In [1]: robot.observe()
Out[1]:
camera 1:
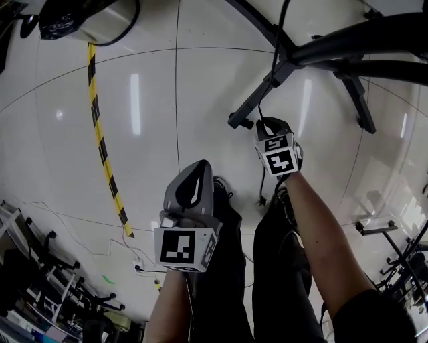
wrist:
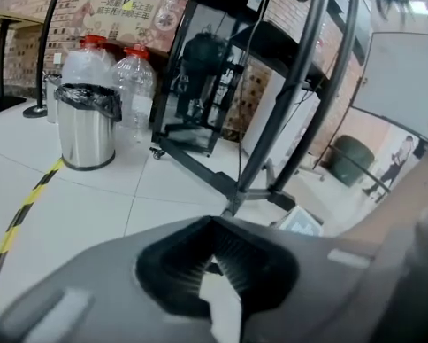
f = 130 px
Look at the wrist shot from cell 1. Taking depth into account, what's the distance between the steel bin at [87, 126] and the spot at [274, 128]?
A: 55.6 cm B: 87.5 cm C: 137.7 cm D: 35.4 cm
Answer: A: 55.6 cm
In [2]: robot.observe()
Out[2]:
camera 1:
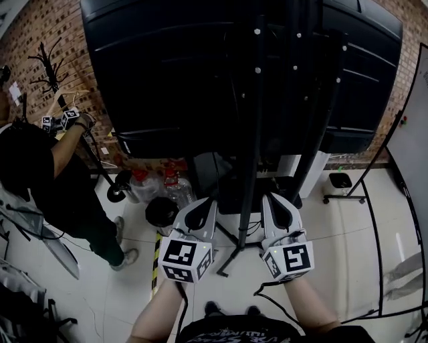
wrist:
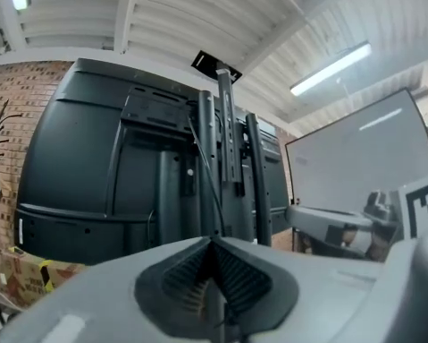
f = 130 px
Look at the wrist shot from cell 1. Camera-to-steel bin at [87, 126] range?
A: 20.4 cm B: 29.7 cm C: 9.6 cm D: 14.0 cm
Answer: B: 29.7 cm
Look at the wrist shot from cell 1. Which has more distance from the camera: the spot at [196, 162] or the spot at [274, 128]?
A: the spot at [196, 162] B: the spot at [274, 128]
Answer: A: the spot at [196, 162]
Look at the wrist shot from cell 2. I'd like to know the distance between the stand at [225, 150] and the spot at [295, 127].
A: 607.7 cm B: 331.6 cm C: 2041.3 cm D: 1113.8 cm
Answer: B: 331.6 cm
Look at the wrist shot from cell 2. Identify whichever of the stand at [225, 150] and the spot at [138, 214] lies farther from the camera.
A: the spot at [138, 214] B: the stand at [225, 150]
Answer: B: the stand at [225, 150]
